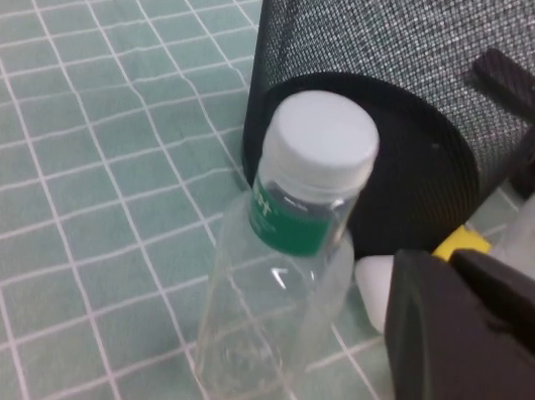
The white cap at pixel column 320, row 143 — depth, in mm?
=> 222 millimetres.
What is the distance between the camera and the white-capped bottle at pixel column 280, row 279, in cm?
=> 26.5 centimetres.
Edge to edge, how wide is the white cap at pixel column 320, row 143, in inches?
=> 1.6 inches.
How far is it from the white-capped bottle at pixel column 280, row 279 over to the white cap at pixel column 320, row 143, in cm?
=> 7.2 centimetres.
